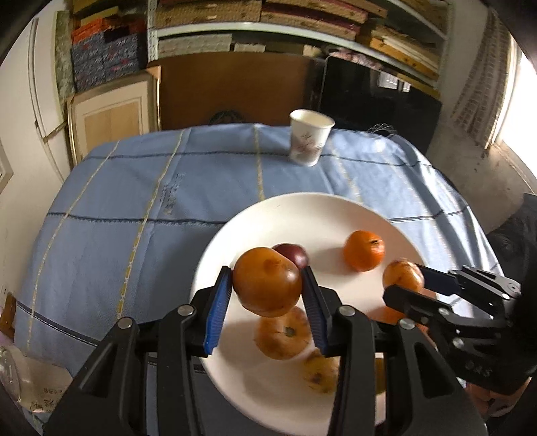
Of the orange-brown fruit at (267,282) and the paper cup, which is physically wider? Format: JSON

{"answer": "paper cup"}

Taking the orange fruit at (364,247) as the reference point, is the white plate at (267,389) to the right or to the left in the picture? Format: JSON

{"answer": "left"}

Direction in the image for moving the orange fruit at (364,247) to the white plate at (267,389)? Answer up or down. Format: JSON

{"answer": "down"}

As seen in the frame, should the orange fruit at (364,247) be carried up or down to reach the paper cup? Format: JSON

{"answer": "up"}

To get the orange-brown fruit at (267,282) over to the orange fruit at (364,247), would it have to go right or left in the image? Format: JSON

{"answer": "right"}

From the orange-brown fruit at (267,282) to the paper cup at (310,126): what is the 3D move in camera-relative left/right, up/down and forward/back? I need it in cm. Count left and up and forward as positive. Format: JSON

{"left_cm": -6.8, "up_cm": 17.7, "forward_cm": 18.4}

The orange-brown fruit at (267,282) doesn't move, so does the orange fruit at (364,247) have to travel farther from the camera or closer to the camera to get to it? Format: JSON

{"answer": "closer"}

